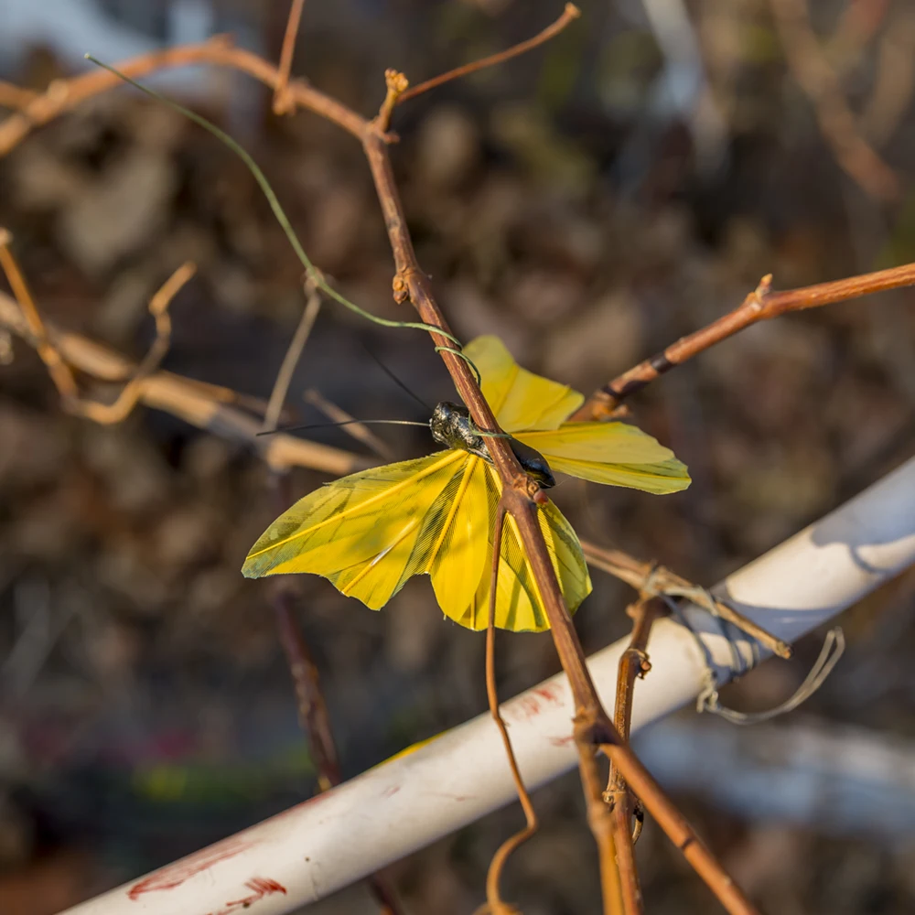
What is the distance between the yellow feather wing at (x=364, y=529) and the brown branch at (x=543, y=568), measured point to point? Reply in plain English.
Answer:
The yellow feather wing at (x=364, y=529) and the brown branch at (x=543, y=568) sit about 1.4 in from each other.
Give me the depth of the point at (x=436, y=479). Reply in plain English.
Answer:
The camera is separated from the point at (x=436, y=479) by 7.6 in.
Out of the point at (x=691, y=615) and the yellow feather wing at (x=364, y=529), which is closer in? Reply in plain English.
Answer:
Of the point at (x=691, y=615) and the yellow feather wing at (x=364, y=529), the lower depth value goes to the yellow feather wing at (x=364, y=529).
does the brown branch at (x=543, y=568) exceed 3 in in distance from the camera
Write 1 for yes and 0 for no.
Answer:
1
Which sits closer to the camera, the artificial butterfly at (x=465, y=505) or the green tendril at (x=280, y=213), in this frame? Reply in plain English.
Answer:
Of the artificial butterfly at (x=465, y=505) and the green tendril at (x=280, y=213), the lower depth value goes to the artificial butterfly.
